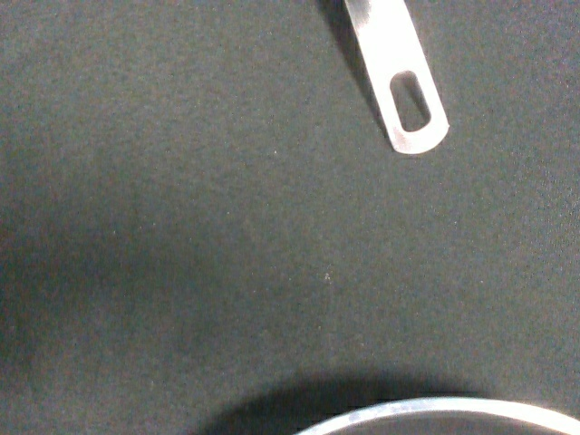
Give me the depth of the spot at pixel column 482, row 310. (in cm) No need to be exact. Roughly 23 cm
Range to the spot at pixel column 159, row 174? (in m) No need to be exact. Roughly 0.23 m
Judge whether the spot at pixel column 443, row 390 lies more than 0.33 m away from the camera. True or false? False
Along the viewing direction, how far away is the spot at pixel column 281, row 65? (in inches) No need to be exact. Roughly 9 in
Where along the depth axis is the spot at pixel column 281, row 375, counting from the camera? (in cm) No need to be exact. Roughly 23 cm
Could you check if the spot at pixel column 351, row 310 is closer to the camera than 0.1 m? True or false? False
